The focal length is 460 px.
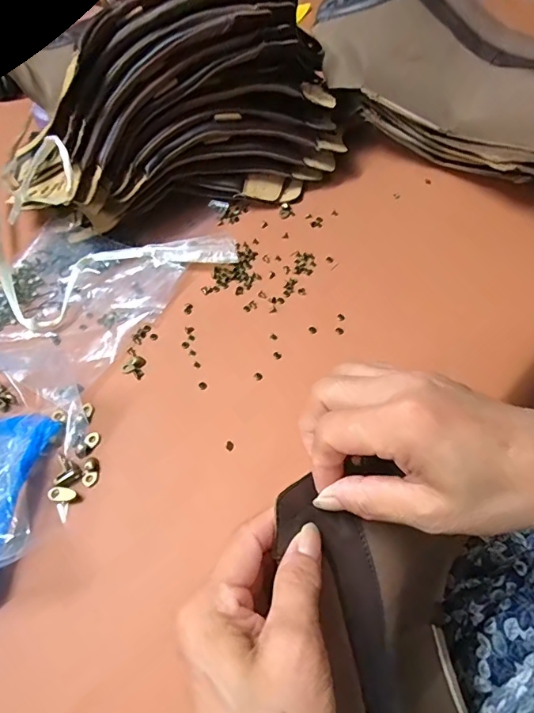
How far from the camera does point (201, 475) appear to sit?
0.958 feet

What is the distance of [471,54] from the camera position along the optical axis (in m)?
0.39

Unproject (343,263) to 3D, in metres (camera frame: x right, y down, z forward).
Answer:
(0.063, -0.076, 0.374)

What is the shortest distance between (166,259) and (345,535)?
0.836ft

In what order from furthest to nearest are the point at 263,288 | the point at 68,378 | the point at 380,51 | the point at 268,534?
the point at 380,51
the point at 263,288
the point at 68,378
the point at 268,534

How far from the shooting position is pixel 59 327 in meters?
0.36

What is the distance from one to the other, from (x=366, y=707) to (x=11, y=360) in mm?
320

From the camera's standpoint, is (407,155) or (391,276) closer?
(391,276)

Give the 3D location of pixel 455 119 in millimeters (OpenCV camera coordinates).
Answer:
(168, -211, 405)

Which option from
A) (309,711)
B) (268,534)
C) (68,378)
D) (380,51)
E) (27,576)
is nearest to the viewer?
(309,711)

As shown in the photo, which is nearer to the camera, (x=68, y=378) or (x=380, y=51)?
(x=68, y=378)

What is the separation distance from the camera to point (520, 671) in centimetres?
33.0

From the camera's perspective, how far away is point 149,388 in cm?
32.7

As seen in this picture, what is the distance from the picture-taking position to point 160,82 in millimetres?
350

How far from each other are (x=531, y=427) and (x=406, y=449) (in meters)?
0.06

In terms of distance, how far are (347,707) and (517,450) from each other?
0.15m

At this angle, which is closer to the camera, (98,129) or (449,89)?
(98,129)

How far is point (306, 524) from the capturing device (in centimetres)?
22.5

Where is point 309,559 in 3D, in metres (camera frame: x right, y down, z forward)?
(0.020, 0.093, 0.211)

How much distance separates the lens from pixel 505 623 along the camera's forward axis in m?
0.34

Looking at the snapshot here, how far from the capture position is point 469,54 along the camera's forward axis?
1.281 ft

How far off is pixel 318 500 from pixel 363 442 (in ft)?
0.16

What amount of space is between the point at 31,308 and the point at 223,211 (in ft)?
0.61
